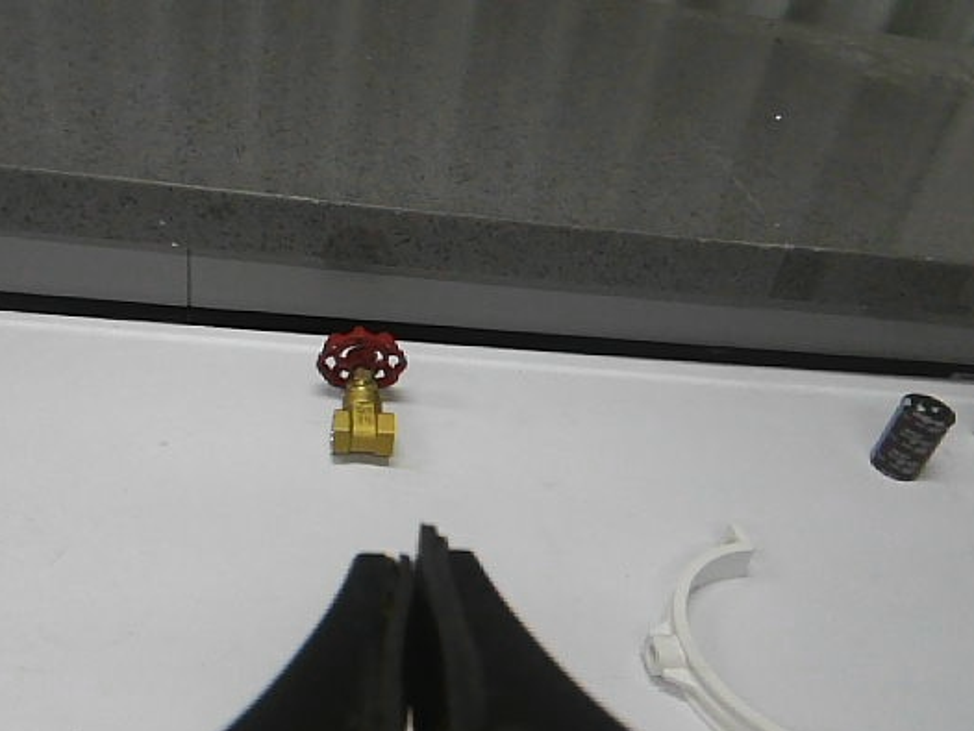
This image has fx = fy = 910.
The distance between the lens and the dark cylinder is 0.523 meters.
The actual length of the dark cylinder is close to 0.053 meters.
